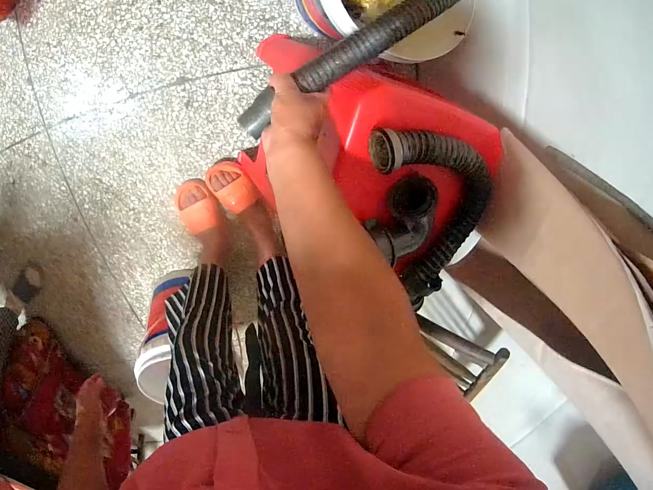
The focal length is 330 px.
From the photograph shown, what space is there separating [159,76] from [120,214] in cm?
40.4

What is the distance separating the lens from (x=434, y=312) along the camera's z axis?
1.121 meters

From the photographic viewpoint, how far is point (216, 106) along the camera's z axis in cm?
71.3

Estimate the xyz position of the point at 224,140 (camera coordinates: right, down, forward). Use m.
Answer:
(-0.253, -0.267, 0.771)

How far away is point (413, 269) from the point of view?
474 mm

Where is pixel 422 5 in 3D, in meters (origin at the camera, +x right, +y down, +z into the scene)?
(0.137, -0.305, 0.327)

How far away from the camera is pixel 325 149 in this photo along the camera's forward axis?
0.405 metres

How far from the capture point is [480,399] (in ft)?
2.424

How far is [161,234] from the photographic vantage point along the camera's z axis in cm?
86.4

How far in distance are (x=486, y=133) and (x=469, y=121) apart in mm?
46

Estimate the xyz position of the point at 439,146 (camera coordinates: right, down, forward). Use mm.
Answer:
(140, -118, 368)

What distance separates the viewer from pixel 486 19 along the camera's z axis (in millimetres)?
492

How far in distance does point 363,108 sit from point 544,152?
40.1 centimetres

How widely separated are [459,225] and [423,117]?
177 millimetres

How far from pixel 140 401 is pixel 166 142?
49.07 inches

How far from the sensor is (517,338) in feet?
1.510

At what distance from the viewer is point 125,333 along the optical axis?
41.34 inches

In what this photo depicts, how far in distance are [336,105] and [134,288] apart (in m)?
0.896
